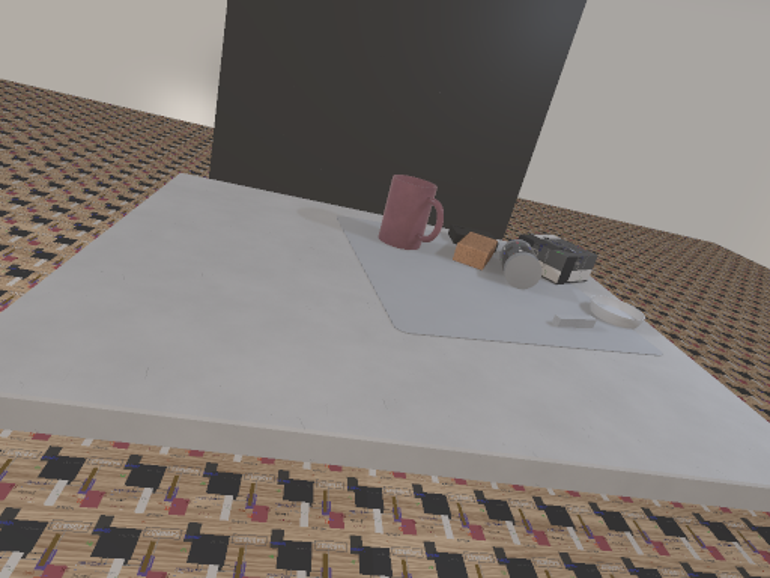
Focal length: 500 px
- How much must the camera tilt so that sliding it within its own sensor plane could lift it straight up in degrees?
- 22°
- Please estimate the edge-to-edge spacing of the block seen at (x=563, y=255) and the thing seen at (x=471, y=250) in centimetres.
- 3.1 centimetres
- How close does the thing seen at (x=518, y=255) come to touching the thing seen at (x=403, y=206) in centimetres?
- 10.2 centimetres
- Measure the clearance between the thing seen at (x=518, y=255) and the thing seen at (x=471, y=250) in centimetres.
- 1.3 centimetres
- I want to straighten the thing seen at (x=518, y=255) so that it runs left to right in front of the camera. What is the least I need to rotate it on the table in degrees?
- 83°
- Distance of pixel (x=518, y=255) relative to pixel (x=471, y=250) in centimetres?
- 7.4 centimetres
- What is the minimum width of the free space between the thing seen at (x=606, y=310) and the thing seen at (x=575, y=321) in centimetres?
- 3.8 centimetres
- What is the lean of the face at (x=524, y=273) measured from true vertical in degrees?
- 0°
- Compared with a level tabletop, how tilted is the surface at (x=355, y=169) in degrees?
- 90°
